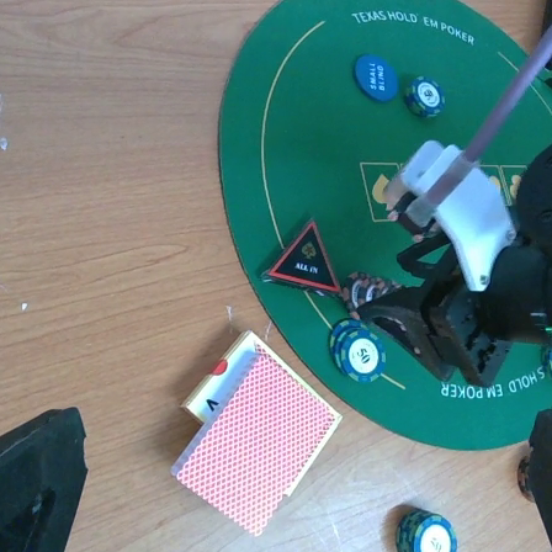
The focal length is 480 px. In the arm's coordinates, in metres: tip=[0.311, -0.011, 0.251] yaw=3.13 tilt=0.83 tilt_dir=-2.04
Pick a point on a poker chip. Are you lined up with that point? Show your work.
Poker chip: at (424, 534)
Where the gripper would land if lowered vertically: (141, 419)
Error right in the picture ≈ 0.201 m
Error up in the picture ≈ -0.081 m
Picture right, in the arm's axes = (cos(yaw), sin(yaw)) = (cos(3.13), sin(3.13)) = (-1.000, 0.012)
Picture up, in the arm's axes = (-sin(yaw), cos(yaw)) = (-0.012, -1.000)
Move = error right × picture right + error up × picture up = 0.201 × (-1.000, 0.012) + (-0.081) × (-0.012, -1.000) = (-0.200, 0.083) m
New position = tip + move = (0.311, -0.011) + (-0.200, 0.083) = (0.111, 0.072) m
Length of the move = √((-0.200)² + 0.083²) = 0.217 m
Lined up (within 0.02 m)? 0.217 ≥ 0.02, so no
